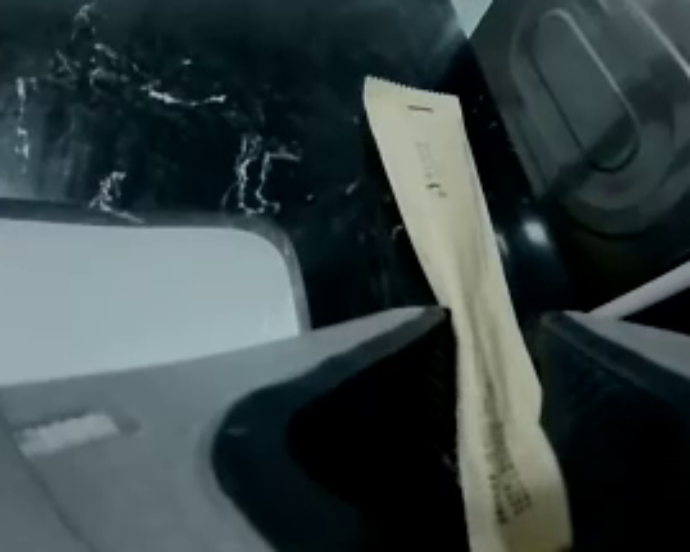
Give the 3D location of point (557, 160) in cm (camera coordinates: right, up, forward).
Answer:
(28.5, 14.4, 45.9)

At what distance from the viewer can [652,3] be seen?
25.2 cm

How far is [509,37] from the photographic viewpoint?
490mm

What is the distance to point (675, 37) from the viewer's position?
24.1 centimetres

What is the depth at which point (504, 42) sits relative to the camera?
50.3 centimetres

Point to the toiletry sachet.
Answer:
[445,227]

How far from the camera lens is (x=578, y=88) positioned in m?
0.391

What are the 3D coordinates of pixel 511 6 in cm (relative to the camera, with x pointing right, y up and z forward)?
(24.4, 41.6, 46.7)

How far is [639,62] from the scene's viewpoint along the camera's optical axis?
11.56 inches

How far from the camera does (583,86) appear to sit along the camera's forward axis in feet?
1.254

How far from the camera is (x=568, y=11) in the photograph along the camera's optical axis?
36.8 centimetres
